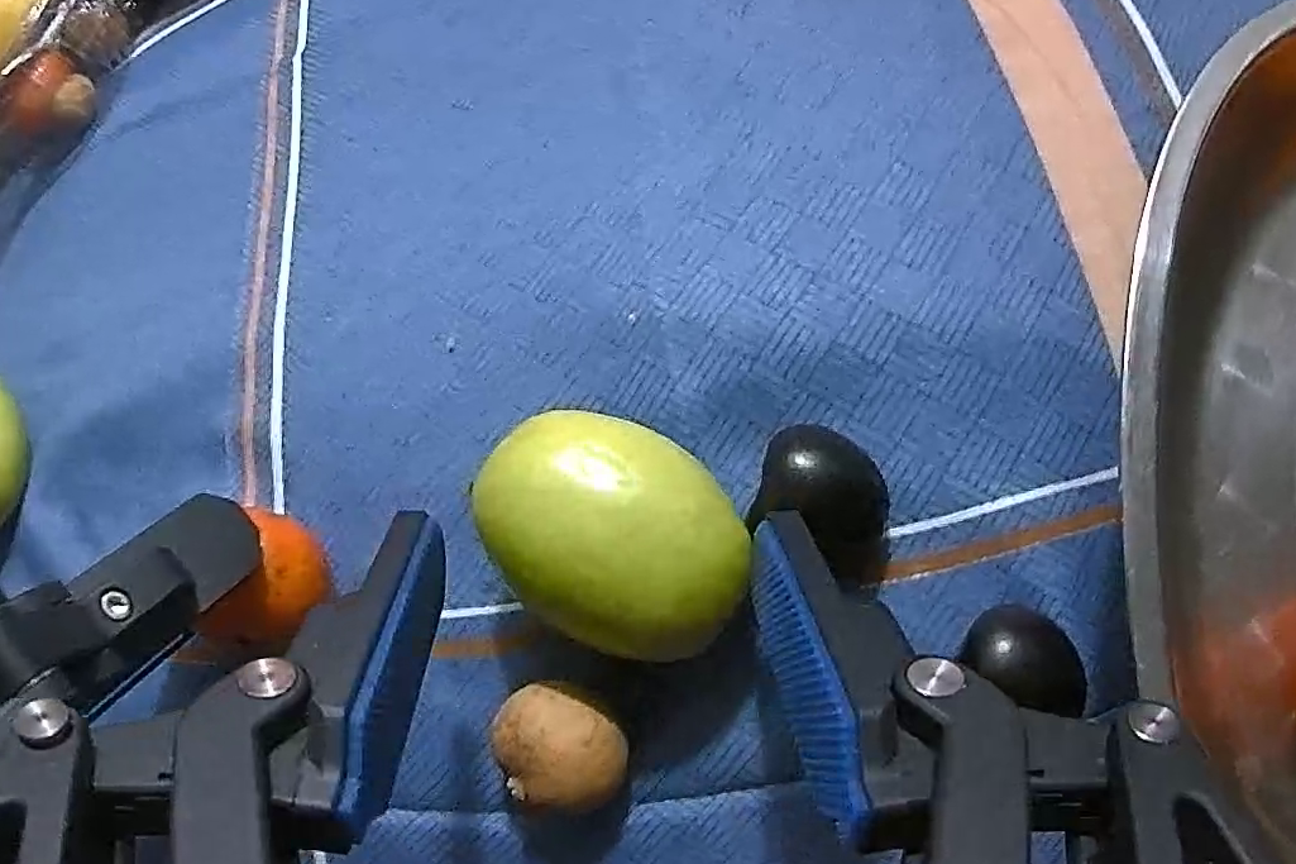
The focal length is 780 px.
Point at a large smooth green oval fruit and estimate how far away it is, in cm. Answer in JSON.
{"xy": [611, 533], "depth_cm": 11.9}
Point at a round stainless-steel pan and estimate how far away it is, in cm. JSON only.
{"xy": [1214, 170], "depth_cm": 11.6}
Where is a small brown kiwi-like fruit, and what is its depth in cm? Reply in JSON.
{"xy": [559, 741], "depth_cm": 12.3}
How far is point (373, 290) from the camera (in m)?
0.19
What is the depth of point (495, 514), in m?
0.13
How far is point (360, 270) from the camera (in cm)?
19.5
